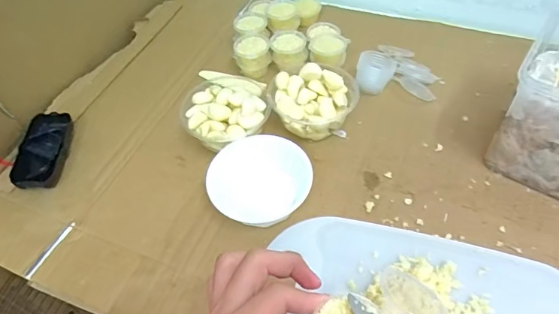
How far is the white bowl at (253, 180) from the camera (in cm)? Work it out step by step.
Edges: (204, 180), (313, 180)
Actual size ~ 12.1 cm
Apparent size = 313 - 204 = 109 px
Focal length ~ 420 px
Distance = focal length * actual size / apparent size = 420 * 12.1 / 109 = 46.6 cm
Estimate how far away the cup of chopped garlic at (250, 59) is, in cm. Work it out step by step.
Edges: (252, 34), (252, 78)
Actual size ~ 6.4 cm
Apparent size = 78 - 34 = 44 px
Distance = focal length * actual size / apparent size = 420 * 6.4 / 44 = 61.1 cm
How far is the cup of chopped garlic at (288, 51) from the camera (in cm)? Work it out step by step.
Edges: (288, 30), (289, 72)
Actual size ~ 6.0 cm
Apparent size = sqrt((289 - 288)**2 + (72 - 30)**2) = 42 px
Distance = focal length * actual size / apparent size = 420 * 6.0 / 42 = 60.0 cm
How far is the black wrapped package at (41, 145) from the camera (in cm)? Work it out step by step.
Edges: (56, 112), (29, 188)
Actual size ~ 10.2 cm
Apparent size = sqrt((56 - 29)**2 + (188 - 112)**2) = 81 px
Distance = focal length * actual size / apparent size = 420 * 10.2 / 81 = 52.9 cm
